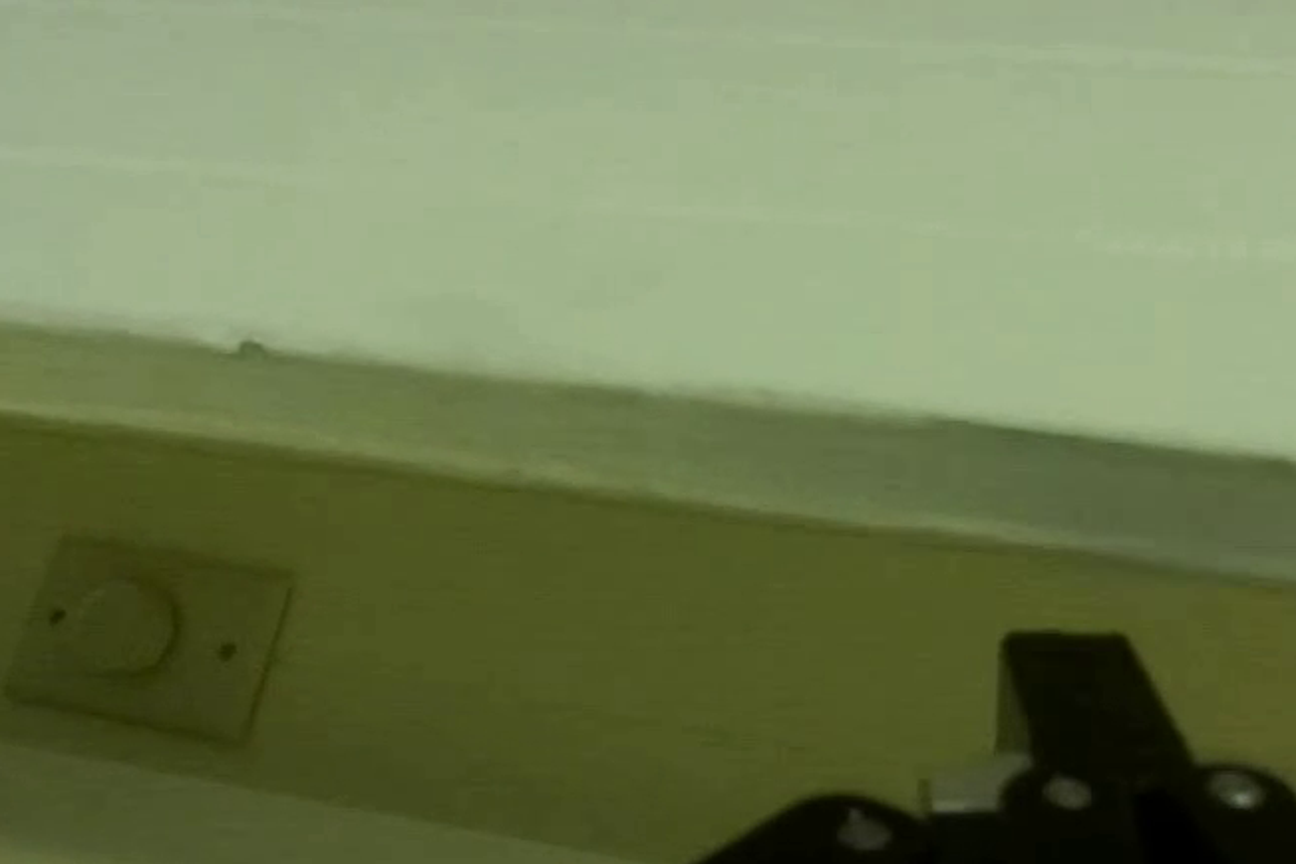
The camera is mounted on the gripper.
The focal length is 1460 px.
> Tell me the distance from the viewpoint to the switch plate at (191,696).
Close to 0.570 m.
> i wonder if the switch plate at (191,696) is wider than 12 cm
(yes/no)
no
